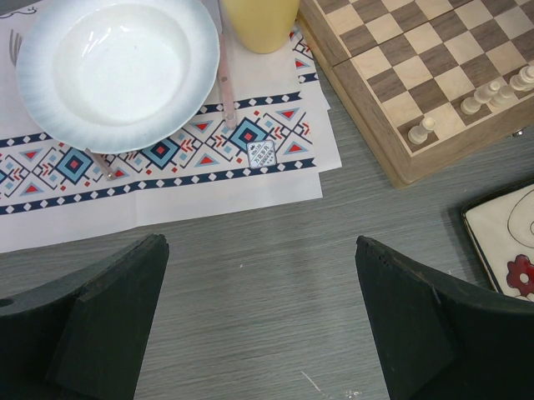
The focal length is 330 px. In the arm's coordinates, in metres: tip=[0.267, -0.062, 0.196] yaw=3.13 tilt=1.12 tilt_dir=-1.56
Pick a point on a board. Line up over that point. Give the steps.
Board: pixel (403, 62)
Where the gripper would land: (272, 263)
Gap right in the image ≈ 0.138 m
Gap up in the image ≈ 0.201 m
Image right, in the arm's axes = (cos(yaw), sin(yaw)) = (cos(3.13), sin(3.13)) = (-1.000, 0.012)
Image up, in the arm's axes = (-sin(yaw), cos(yaw)) = (-0.012, -1.000)
Move = gap right · image right + gap up · image up = 0.138 · (-1.000, 0.012) + 0.201 · (-0.012, -1.000) = (-0.140, -0.199) m
Goal = tip + move = (0.267, -0.062) + (-0.140, -0.199) = (0.127, -0.261) m
Distance to move = √((-0.140)² + (-0.199)²) = 0.243 m
Lined up to begin with (within 0.02 m)? 0.243 ≥ 0.02, so no
